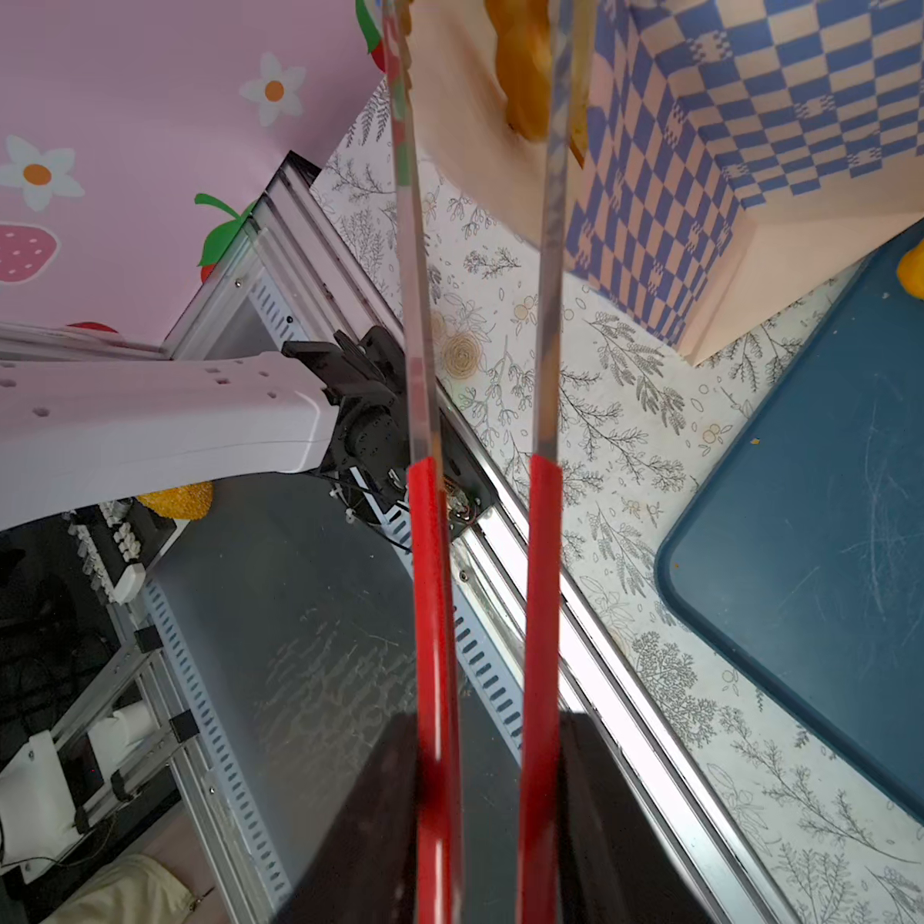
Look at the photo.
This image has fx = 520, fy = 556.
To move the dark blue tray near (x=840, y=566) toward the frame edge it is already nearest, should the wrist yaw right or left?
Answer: left
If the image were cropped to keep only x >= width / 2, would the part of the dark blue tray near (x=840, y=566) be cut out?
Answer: no
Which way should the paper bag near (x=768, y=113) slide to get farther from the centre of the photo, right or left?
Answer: right
